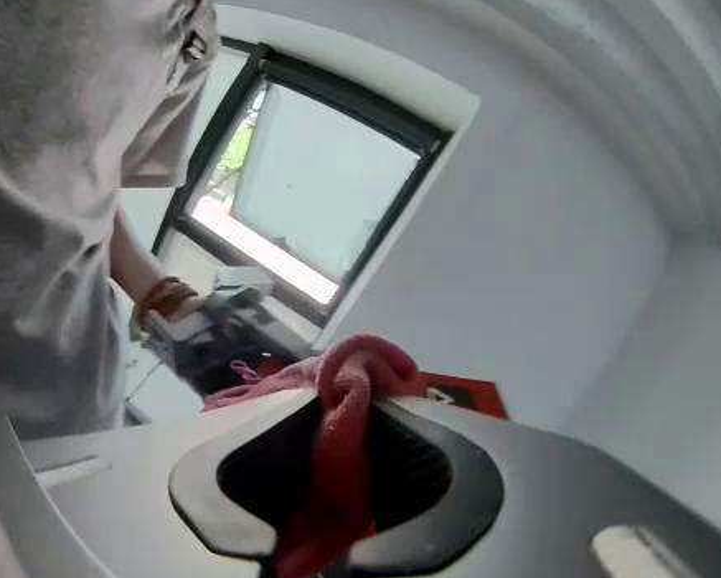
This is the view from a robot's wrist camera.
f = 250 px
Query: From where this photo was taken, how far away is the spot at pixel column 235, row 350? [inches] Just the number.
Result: 10.4
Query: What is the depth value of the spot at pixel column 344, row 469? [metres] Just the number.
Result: 0.092
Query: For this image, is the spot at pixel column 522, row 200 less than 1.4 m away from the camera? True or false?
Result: true
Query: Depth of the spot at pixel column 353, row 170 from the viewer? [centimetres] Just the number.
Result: 108.6
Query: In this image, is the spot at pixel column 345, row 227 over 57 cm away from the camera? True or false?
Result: true
